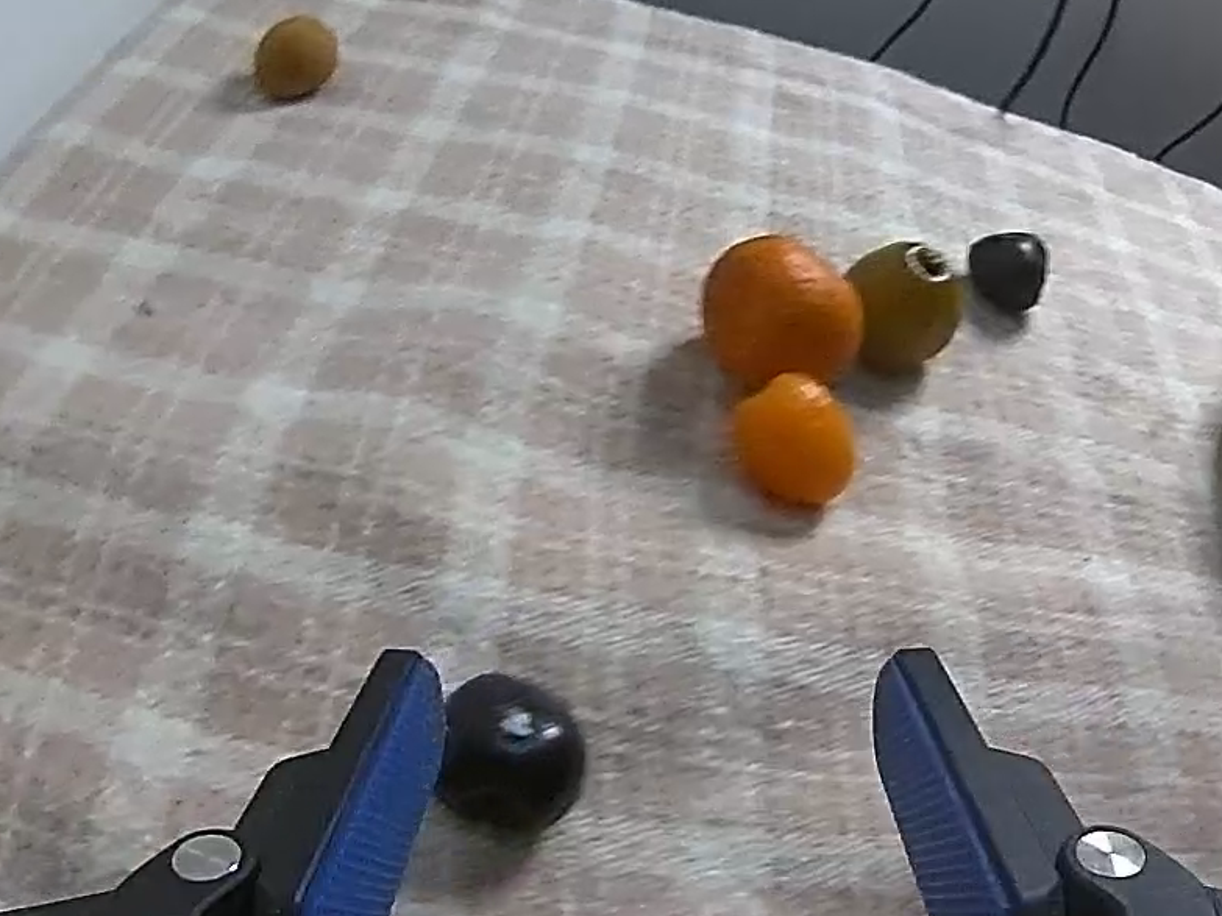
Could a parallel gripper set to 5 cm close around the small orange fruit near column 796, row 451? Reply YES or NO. YES.
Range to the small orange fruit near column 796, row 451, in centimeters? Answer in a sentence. The small orange fruit near column 796, row 451 appears at a camera distance of 19 cm.
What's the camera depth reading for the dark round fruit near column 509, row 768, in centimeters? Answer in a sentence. Judging by eye, the dark round fruit near column 509, row 768 is 13 cm from the camera.
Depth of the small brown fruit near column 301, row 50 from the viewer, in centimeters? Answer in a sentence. Judging by eye, the small brown fruit near column 301, row 50 is 26 cm from the camera.
